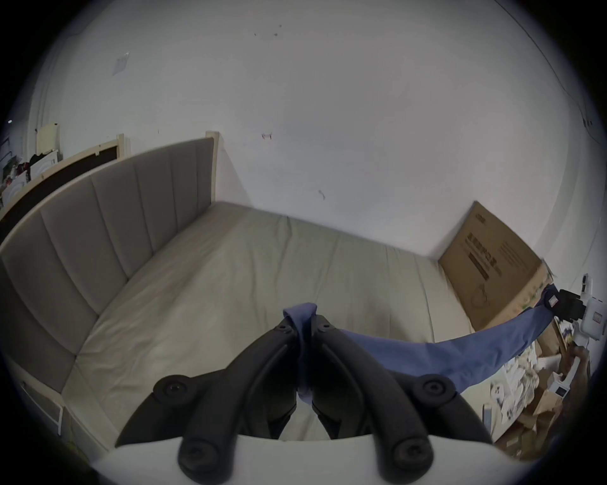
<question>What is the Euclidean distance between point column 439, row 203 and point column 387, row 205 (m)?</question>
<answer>0.331 metres</answer>
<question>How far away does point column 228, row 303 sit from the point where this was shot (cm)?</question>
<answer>45.6 centimetres</answer>
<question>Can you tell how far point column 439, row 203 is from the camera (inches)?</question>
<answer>32.0 inches</answer>
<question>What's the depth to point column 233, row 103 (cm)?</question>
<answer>64.2 centimetres</answer>
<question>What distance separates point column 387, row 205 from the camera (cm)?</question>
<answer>87.0 centimetres</answer>
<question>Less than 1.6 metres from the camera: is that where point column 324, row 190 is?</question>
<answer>yes</answer>
